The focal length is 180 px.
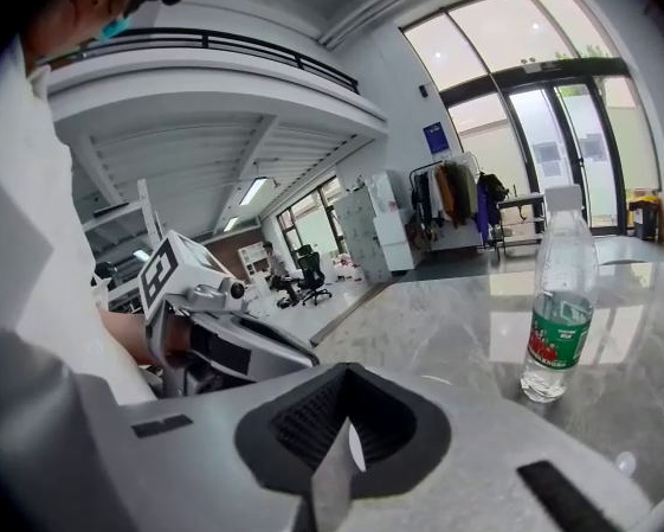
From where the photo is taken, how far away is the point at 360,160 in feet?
10.813

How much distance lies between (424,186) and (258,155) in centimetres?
278.0

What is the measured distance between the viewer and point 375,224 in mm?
3017

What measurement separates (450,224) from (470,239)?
1.359 feet

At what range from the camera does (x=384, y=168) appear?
3.023 meters

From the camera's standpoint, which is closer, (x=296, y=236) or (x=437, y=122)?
(x=437, y=122)

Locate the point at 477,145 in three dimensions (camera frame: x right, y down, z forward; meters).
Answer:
(2.325, -2.037, 2.074)

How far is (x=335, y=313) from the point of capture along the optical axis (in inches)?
114.26

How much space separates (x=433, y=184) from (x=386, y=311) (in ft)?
8.193

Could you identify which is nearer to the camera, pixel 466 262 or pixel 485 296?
pixel 485 296

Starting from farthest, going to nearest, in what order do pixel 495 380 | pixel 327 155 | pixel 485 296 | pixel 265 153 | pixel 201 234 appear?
pixel 201 234 → pixel 327 155 → pixel 265 153 → pixel 485 296 → pixel 495 380

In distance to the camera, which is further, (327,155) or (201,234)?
(201,234)

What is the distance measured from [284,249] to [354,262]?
7.912 ft

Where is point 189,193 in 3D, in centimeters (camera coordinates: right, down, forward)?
(-263.3, -134.7, 275.8)

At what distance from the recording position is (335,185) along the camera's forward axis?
4316 mm

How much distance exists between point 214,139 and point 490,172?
4.126 meters

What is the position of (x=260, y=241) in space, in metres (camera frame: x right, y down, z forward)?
(-2.215, -0.783, 5.410)

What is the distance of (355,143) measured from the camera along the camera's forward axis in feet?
10.246

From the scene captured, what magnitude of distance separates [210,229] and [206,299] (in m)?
6.048

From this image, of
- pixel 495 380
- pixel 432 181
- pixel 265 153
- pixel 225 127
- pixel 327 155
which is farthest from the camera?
pixel 327 155

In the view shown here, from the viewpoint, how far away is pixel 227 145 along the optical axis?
2149 mm

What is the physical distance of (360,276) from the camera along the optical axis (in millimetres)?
3701

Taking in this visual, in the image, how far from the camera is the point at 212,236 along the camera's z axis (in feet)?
16.004
